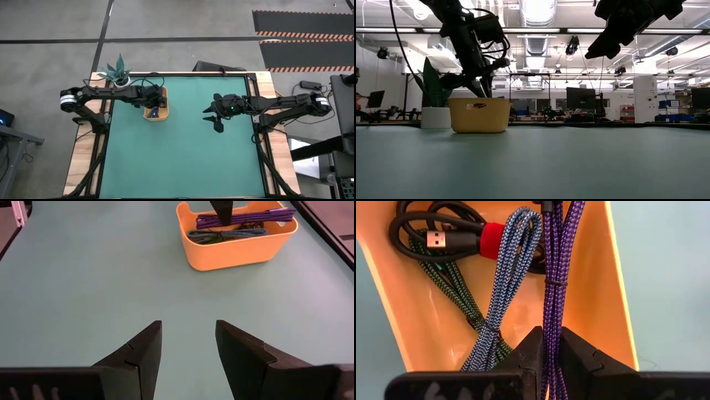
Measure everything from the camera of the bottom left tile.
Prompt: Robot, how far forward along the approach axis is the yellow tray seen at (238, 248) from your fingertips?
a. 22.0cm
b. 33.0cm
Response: a

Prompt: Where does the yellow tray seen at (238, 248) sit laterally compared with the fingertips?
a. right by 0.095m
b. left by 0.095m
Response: a

